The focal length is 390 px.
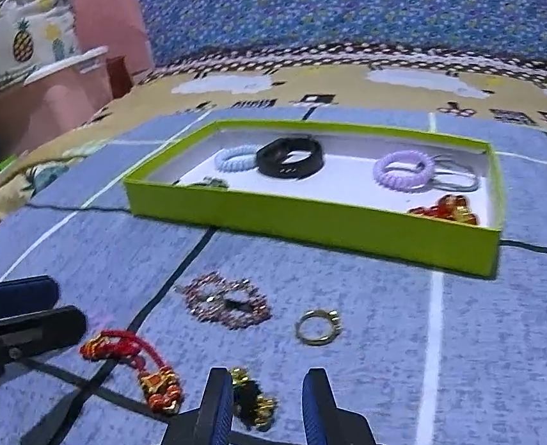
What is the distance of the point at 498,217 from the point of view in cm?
21.5

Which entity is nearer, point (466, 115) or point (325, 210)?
point (325, 210)

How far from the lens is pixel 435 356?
6.60 inches

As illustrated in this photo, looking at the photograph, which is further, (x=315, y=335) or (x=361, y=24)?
(x=361, y=24)

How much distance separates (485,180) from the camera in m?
0.303

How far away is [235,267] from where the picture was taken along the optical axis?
24.0cm

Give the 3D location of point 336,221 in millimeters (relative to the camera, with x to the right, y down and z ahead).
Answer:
(38, -1, 236)

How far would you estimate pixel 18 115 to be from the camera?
40.00 inches

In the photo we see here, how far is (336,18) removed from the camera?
52.46 inches

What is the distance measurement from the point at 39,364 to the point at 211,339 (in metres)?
0.102

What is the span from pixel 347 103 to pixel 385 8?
2.569 feet

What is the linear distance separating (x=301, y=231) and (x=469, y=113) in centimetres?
63.0

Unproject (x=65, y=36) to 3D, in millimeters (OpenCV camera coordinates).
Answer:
(-653, -626, 1045)

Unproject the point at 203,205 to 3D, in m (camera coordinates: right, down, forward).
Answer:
(-0.050, -0.013, 0.277)

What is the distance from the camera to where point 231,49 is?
1.484 m

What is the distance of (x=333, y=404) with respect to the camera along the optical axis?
3.68 inches

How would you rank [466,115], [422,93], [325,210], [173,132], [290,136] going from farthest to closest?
[422,93] → [466,115] → [173,132] → [290,136] → [325,210]

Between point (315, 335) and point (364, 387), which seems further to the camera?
point (315, 335)

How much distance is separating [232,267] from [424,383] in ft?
0.439

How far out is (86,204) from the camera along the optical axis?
356mm

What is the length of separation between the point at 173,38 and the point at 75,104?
611 millimetres

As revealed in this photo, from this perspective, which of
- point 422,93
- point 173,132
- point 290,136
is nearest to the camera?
point 290,136

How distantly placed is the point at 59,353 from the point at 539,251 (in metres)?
0.307
